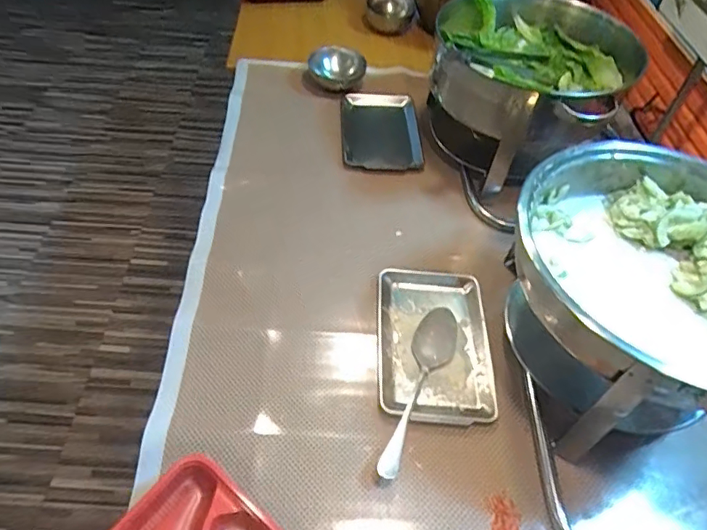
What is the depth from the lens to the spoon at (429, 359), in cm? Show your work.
Opposite edges: (447, 307), (388, 481)
Real size parallel to the image plane ≈ 22.1 cm
Size in the image = √((447 − 388)² + (481 − 307)²) = 184 px
Focal length ≈ 520 px
Distance = focal length × real size / size in the image = 520 × 22.1 / 184 = 62.5 cm
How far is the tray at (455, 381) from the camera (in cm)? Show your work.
Opposite edges: (437, 272), (437, 424)
Real size parallel to the image plane ≈ 19.8 cm
Size in the image = 424 − 272 = 152 px
Distance = focal length × real size / size in the image = 520 × 19.8 / 152 = 67.7 cm
